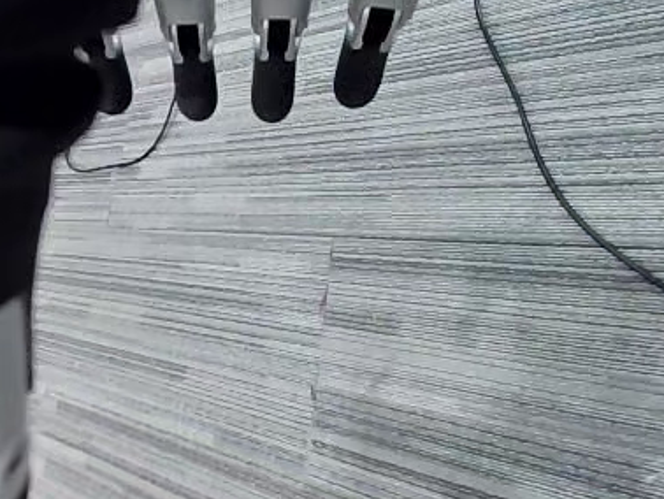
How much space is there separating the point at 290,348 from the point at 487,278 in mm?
246

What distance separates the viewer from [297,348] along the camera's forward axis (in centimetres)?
67.2

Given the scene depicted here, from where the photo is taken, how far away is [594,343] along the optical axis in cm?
52.7

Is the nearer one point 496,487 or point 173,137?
point 496,487

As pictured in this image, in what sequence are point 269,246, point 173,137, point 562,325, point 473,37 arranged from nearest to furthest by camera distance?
point 562,325
point 473,37
point 269,246
point 173,137

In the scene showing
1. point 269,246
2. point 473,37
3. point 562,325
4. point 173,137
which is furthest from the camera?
point 173,137

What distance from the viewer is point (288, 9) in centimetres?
14.8

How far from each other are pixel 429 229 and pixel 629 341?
0.680 ft

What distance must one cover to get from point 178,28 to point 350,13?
0.052m

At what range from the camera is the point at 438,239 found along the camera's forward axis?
1.997ft

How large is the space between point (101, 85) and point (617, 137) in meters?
0.571

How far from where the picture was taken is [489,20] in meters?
0.626

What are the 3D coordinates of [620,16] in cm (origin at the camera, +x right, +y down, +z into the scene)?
(27.8, -22.8, 56.6)

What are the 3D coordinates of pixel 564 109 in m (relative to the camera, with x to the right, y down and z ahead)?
(0.228, -0.140, 0.574)

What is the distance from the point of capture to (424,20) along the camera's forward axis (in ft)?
2.176

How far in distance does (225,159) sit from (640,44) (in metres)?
0.505

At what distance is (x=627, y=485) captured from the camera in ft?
1.635

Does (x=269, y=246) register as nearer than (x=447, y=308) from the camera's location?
No

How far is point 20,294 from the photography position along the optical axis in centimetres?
6.7

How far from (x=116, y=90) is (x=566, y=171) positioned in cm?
49.8

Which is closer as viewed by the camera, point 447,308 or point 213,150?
point 447,308

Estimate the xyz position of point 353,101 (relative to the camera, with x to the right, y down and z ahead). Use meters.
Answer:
(0.007, -0.047, 0.173)

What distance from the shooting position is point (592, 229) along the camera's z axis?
544mm
